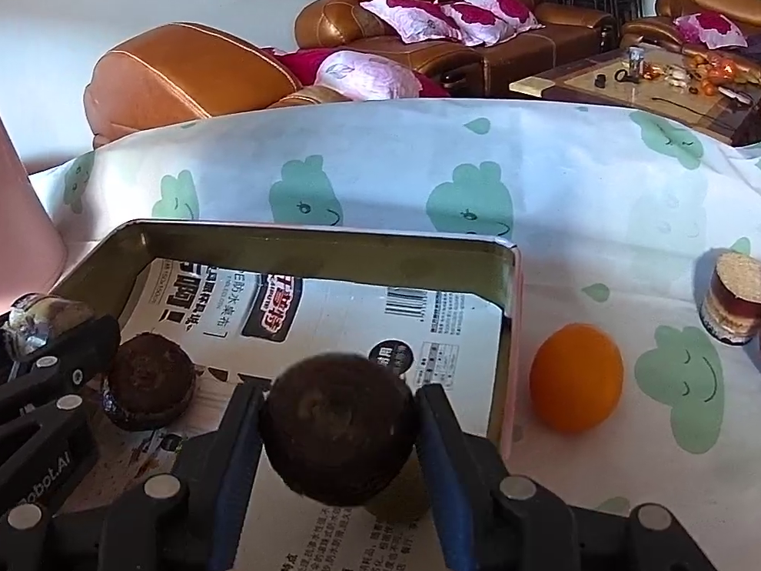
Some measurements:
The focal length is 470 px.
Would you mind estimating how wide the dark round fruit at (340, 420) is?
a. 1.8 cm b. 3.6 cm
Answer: b. 3.6 cm
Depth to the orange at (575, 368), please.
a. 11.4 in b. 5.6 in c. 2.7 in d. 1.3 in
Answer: b. 5.6 in
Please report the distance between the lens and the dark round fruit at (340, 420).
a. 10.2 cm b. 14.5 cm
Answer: a. 10.2 cm
